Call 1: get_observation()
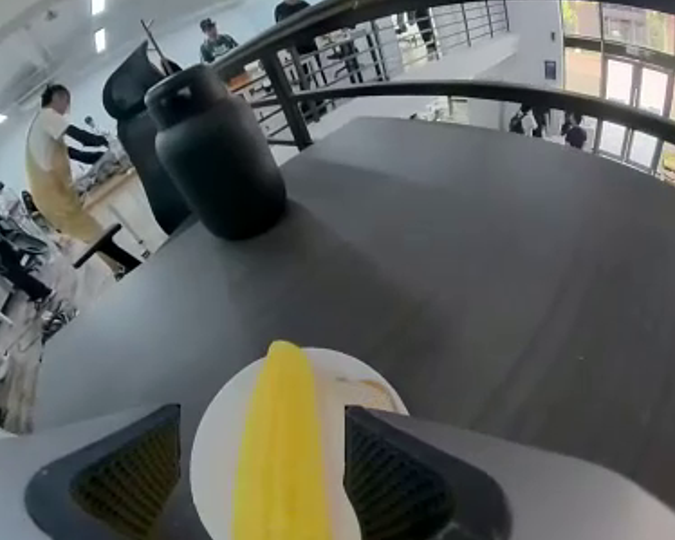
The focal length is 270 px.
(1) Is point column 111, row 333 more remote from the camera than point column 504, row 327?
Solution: Yes.
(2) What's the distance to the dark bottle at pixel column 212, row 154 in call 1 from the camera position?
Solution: Approx. 0.269 m.
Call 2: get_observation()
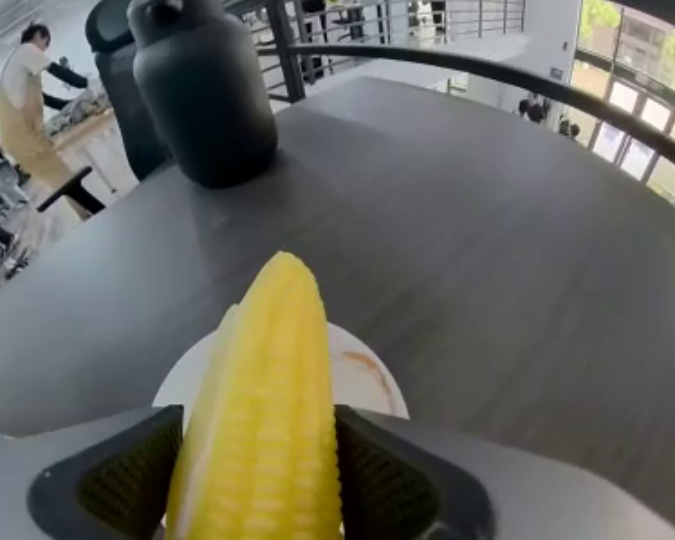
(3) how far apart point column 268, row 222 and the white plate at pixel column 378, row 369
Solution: Approx. 0.163 m.
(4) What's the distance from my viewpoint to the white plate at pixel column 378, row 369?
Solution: Approx. 0.159 m.
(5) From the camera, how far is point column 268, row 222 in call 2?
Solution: Approx. 0.249 m.
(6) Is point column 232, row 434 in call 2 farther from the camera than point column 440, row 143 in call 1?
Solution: No.
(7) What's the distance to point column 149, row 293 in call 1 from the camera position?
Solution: Approx. 0.321 m.
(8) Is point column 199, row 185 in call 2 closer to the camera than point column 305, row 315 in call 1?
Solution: No.
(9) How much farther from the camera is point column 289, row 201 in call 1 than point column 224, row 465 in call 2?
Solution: 0.323 m.
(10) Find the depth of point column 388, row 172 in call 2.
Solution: Approx. 0.282 m.
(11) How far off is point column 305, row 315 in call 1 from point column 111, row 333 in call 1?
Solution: Approx. 0.289 m.
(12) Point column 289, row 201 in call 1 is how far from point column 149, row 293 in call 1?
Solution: Approx. 0.243 m.
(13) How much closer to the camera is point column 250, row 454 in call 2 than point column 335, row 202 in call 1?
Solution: 0.286 m.
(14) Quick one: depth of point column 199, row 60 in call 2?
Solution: Approx. 0.194 m.
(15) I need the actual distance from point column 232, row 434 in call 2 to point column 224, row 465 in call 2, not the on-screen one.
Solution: Approx. 0.008 m.
